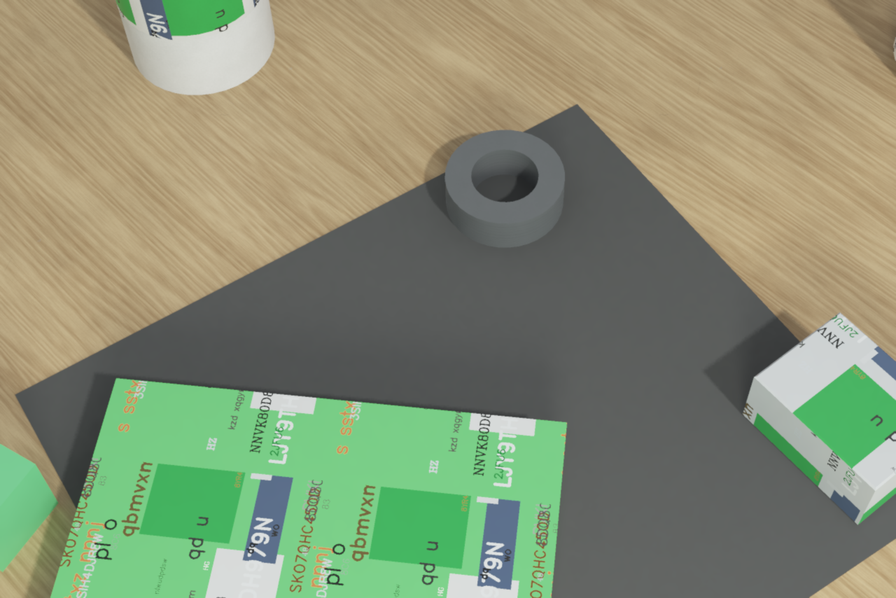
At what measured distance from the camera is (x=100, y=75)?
73.0cm

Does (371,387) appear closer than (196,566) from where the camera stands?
No

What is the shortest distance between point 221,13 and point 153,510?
0.843 feet

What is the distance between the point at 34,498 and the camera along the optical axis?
574 mm

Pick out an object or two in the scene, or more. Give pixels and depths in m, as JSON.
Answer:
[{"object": "box", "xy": [834, 414], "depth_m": 0.568}]

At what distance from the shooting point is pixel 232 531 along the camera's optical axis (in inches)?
21.62

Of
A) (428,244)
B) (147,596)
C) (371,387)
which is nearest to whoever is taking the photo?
(147,596)

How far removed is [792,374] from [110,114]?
0.37 meters

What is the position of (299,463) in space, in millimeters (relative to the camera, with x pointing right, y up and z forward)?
(-60, -67, 565)

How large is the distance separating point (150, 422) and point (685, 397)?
0.757 ft

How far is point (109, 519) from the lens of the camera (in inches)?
21.79

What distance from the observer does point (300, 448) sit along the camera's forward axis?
0.57 metres

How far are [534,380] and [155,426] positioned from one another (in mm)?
166

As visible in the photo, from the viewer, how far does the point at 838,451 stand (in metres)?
0.56

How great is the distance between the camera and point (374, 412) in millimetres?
578

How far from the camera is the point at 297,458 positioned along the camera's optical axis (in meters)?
0.57

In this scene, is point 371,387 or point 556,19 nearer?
point 371,387

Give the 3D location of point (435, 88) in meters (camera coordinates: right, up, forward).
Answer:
(-0.007, 0.109, 0.719)
